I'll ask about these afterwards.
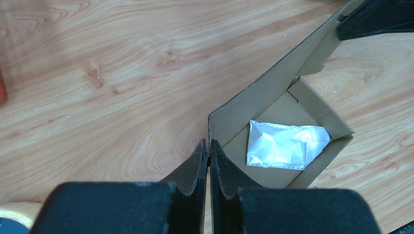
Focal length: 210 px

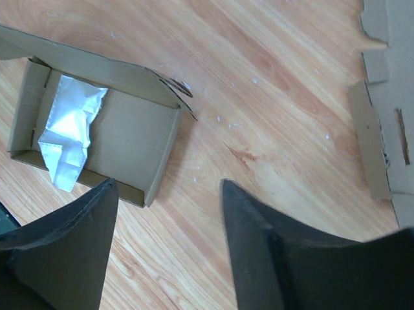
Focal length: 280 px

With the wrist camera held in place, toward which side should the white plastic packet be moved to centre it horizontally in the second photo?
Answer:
Right.
